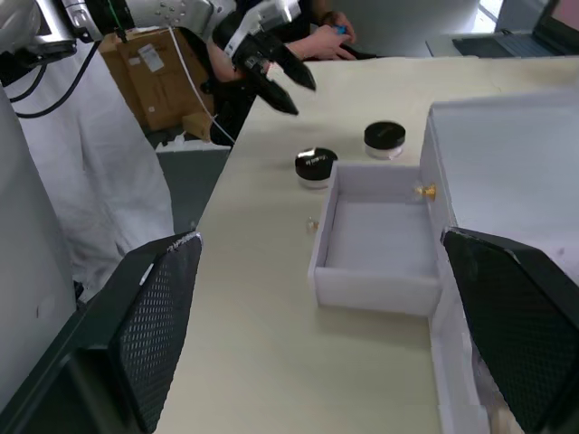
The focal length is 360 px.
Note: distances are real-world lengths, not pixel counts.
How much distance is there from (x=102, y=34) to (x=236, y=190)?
22.5cm

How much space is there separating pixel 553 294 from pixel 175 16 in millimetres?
455

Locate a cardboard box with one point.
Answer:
(153, 78)

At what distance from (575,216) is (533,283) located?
0.195 m

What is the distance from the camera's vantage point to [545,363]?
0.063 meters

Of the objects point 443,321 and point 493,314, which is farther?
point 443,321

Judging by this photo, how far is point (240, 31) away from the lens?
42.4 cm

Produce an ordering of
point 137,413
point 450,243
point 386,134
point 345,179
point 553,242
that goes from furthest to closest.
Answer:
point 386,134
point 345,179
point 553,242
point 450,243
point 137,413

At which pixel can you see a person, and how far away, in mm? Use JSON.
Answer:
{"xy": [326, 26], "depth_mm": 920}

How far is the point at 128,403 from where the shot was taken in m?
0.062

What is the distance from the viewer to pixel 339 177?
379mm

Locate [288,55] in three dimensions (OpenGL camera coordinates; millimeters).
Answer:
(-1, 211, -467)

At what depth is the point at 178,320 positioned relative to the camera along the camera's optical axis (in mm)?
81

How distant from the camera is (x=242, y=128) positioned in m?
0.548

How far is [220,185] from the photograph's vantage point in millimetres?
459

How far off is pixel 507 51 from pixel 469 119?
90.5 centimetres

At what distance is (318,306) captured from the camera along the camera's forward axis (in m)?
0.324

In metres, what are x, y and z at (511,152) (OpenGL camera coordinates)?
(0.168, 0.047, -0.265)

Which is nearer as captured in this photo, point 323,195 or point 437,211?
point 437,211
